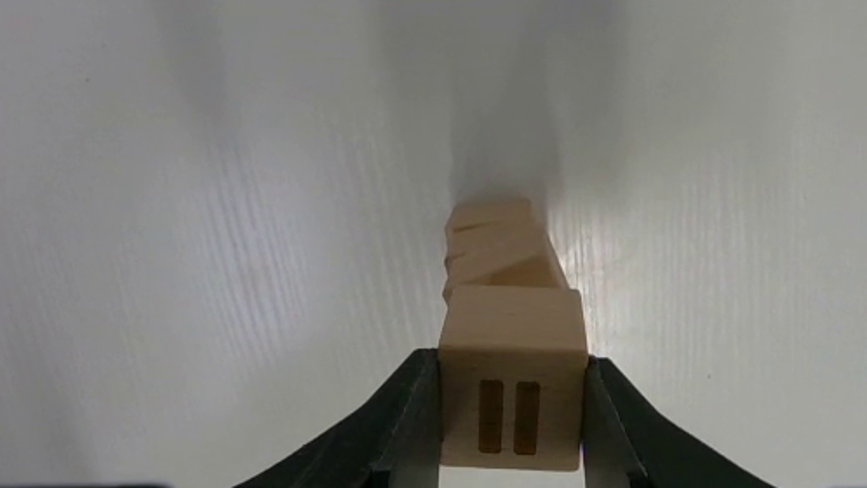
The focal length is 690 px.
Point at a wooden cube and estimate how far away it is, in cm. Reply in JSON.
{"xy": [514, 354], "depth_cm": 13.6}
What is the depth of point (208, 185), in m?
0.261
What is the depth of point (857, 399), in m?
0.287
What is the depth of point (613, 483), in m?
0.097
